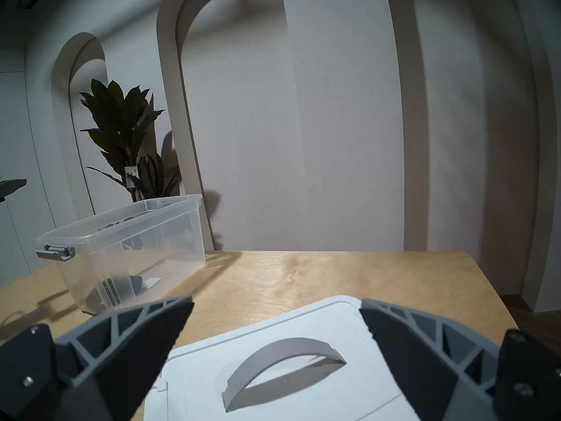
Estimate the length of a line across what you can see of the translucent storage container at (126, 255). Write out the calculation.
Physical span ~ 27.1 cm
Edge pixels: (63, 277), (201, 232)
Span in the image = sqrt((201 - 63)**2 + (277 - 232)**2) = 145 px
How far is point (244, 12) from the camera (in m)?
1.326
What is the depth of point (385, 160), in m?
1.198
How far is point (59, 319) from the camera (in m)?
0.421
